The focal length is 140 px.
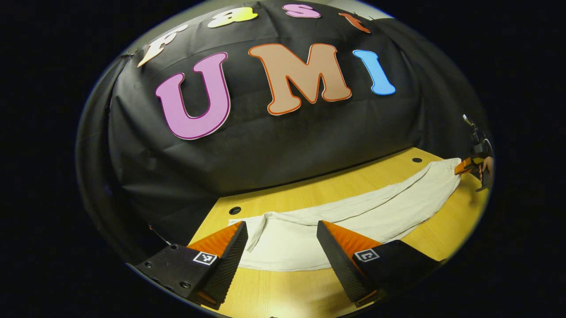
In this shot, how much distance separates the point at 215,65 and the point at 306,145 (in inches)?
17.33

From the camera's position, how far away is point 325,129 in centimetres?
47.3

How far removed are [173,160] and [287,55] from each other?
23.32 inches

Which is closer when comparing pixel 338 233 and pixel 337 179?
pixel 338 233

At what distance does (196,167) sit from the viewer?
456 millimetres

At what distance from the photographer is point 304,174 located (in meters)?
0.555

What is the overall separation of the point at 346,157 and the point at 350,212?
28.7cm

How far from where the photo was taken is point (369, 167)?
1.809 feet

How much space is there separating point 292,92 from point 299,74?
7.5 cm

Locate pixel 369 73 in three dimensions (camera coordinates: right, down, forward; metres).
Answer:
(0.367, -0.416, 0.393)

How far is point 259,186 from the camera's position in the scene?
553 mm

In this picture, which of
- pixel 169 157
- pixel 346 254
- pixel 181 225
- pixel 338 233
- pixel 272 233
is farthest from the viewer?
pixel 181 225

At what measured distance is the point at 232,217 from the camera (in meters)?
0.473

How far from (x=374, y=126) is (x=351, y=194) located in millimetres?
339

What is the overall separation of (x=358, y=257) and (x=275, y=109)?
0.439 m

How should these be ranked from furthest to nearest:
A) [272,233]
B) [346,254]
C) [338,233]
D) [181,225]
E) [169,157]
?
[181,225]
[169,157]
[272,233]
[338,233]
[346,254]

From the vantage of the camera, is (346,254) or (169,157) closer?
(346,254)

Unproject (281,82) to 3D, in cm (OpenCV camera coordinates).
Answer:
(-0.2, -27.6, 37.7)

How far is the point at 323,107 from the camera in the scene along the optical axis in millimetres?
436

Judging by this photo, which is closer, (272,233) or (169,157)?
(272,233)

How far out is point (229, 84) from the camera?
35.7cm

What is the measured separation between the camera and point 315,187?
0.533 m

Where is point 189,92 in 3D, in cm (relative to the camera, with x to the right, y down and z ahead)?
(-30.6, -25.6, 34.0)
